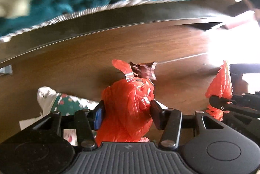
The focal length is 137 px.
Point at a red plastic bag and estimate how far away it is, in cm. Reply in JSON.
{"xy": [129, 110], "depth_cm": 11.4}
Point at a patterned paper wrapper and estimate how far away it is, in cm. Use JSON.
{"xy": [67, 104], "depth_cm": 22.1}
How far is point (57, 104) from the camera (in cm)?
21.6
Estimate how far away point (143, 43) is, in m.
0.312
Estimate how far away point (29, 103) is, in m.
0.268
